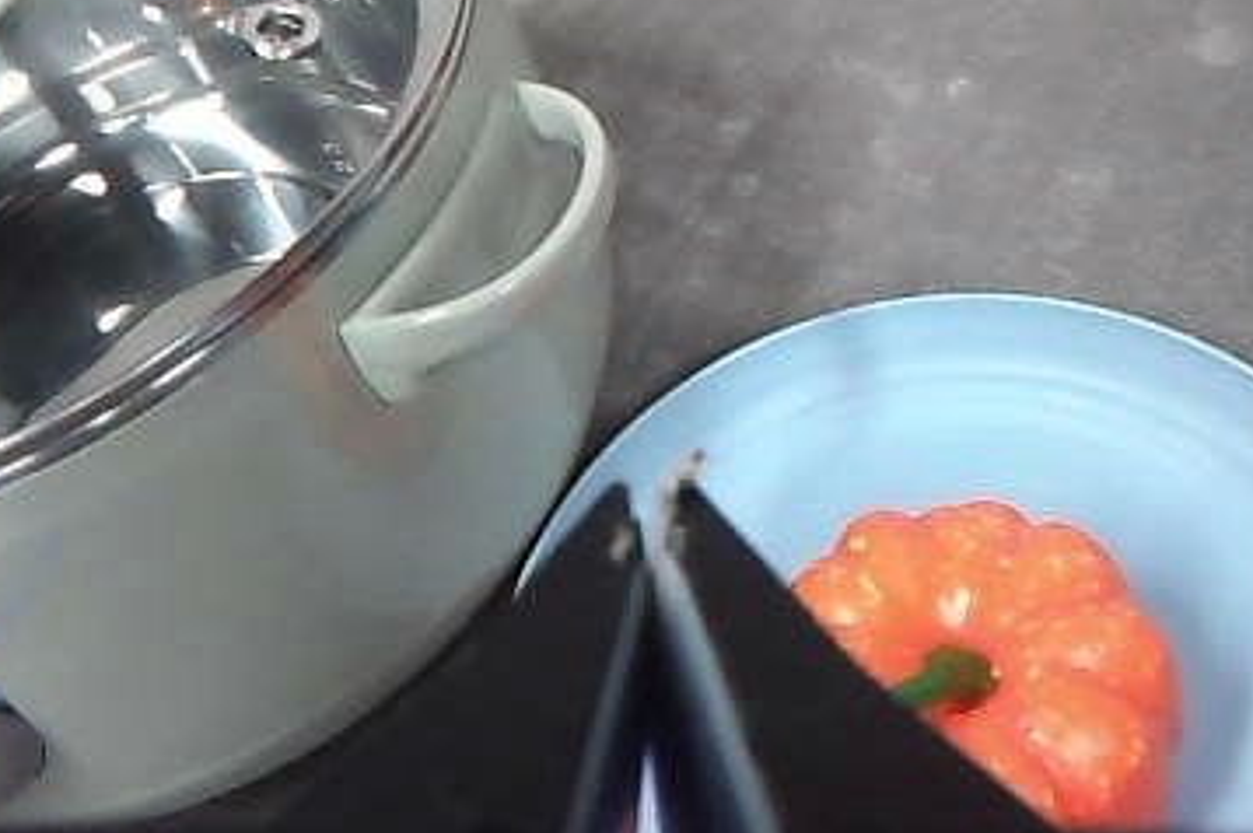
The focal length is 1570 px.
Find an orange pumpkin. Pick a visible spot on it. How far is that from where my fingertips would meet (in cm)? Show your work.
Where the fingertips would meet: at (649, 523), depth: about 13.4 cm
Orange pumpkin: at (992, 617), depth: about 29.7 cm
Ahead = object depth - fingertip depth = 29.7 - 13.4 = 16.3 cm
Right of the fingertips: about 6.4 cm
Down from the fingertips: about 4.9 cm
Distance = sqrt(ahead^2 + right^2 + down^2) = sqrt(16.3^2 + 6.4^2 + 4.9^2) = 18.2 cm
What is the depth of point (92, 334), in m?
0.454
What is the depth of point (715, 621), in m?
0.102
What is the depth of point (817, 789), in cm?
8.3
